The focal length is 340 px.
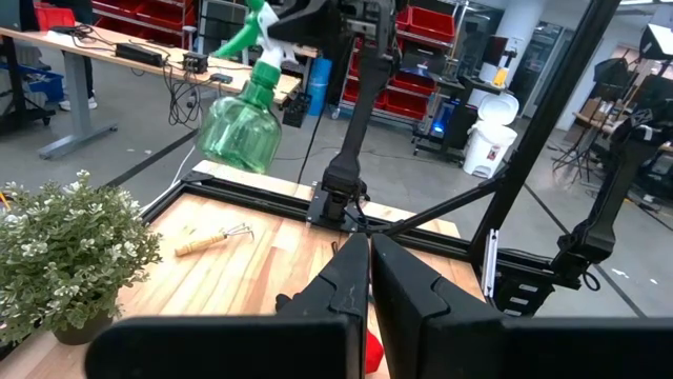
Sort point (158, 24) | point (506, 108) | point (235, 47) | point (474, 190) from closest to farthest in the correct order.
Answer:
point (235, 47) < point (474, 190) < point (506, 108) < point (158, 24)

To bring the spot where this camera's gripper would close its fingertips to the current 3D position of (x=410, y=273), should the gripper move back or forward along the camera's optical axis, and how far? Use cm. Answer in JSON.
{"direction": "back", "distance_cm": 3.3}

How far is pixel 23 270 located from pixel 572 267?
1.032 m

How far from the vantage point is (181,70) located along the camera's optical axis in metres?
2.026

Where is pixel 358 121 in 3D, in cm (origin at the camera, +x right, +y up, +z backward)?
(4.2, 15.8, -75.8)

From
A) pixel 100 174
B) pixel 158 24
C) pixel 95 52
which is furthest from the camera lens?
pixel 158 24

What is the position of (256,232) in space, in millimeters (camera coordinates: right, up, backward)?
(-183, -86, -749)

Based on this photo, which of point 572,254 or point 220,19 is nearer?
point 572,254

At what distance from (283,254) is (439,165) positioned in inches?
145.73

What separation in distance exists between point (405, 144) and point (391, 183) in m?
1.370

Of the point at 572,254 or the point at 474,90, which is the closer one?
the point at 572,254

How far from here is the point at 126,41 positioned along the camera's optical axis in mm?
2176

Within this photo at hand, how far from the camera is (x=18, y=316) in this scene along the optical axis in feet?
1.112

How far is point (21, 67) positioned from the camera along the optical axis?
2.397 m

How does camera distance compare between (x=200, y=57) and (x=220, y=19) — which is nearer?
(x=200, y=57)

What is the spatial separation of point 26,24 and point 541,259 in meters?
2.825

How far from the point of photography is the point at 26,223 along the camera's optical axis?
0.344m

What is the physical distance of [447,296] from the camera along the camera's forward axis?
0.215ft

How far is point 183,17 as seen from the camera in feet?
13.856

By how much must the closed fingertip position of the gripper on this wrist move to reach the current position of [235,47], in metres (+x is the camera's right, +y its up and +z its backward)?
(-0.114, 0.164, -0.229)

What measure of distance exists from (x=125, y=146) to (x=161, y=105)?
3.583 ft

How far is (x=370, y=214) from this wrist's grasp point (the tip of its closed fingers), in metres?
0.825

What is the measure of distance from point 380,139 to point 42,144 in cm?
337.6

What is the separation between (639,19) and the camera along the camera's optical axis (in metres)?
4.514

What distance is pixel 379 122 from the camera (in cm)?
498.9

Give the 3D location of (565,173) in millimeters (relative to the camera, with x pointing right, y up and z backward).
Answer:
(3337, 290, -4986)

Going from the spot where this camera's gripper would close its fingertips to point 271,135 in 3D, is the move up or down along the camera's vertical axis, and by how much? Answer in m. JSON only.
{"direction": "up", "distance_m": 0.081}
